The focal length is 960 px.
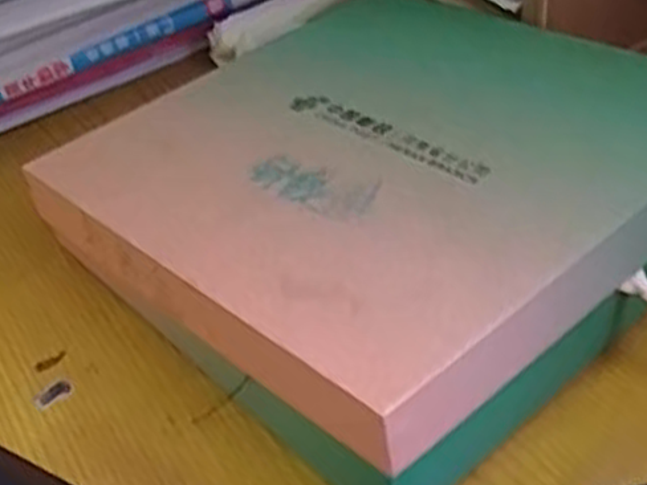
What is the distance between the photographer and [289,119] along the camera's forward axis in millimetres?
317

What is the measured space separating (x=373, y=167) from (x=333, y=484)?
9.2 centimetres

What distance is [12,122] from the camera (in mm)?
407

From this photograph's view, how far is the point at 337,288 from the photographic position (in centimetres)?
24.4

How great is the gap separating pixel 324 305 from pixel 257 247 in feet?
0.104

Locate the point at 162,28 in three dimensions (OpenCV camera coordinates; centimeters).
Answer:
(-7.1, -9.4, 41.7)

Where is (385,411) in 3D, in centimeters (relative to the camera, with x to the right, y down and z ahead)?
(1.3, 3.7, 21.1)

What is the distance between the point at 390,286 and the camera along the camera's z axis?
242mm

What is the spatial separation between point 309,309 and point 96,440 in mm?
87

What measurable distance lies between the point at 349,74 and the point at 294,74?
1.9cm

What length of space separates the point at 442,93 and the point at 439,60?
1.06 inches

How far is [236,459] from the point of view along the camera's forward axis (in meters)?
0.268

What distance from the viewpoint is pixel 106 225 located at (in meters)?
0.289

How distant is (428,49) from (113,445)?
0.179 metres

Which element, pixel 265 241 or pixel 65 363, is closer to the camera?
pixel 265 241

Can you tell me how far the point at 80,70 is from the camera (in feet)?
1.324

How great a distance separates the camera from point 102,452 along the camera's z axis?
0.276 m

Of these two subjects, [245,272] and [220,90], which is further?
[220,90]

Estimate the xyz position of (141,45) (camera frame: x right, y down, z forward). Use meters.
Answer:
(-0.080, -0.086, 0.416)

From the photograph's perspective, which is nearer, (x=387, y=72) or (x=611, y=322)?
(x=611, y=322)

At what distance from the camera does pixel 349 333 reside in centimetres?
22.9

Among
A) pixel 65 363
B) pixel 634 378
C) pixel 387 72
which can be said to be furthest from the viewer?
pixel 387 72

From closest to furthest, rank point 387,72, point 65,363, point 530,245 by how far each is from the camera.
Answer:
point 530,245 → point 65,363 → point 387,72
